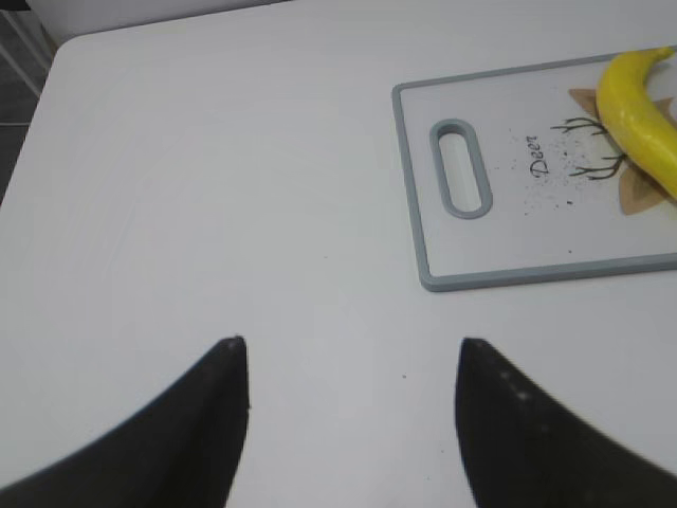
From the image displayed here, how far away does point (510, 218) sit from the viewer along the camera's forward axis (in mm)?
415

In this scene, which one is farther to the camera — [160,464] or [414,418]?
[414,418]

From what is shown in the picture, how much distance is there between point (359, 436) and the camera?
1.134 ft

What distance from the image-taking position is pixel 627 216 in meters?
0.401

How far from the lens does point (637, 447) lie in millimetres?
320

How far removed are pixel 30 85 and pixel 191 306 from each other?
1638mm

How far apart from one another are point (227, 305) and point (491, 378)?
33.9cm

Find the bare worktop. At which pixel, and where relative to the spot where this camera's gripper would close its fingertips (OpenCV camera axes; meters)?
(212, 189), offset (-0.122, -0.077, 0.361)

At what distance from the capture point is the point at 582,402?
1.109 feet

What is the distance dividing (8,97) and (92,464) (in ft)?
7.187

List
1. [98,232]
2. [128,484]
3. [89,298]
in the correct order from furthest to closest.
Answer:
1. [98,232]
2. [89,298]
3. [128,484]

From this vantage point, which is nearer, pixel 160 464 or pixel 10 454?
pixel 160 464

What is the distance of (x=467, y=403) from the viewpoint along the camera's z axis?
0.109 m

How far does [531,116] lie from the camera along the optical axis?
0.468m

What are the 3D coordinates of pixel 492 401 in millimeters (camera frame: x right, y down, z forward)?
(27, 29, 93)

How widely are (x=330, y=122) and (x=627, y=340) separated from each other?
313 mm

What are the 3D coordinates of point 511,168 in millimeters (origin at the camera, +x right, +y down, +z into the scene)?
(144, -58, 441)

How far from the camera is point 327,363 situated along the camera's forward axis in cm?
37.5
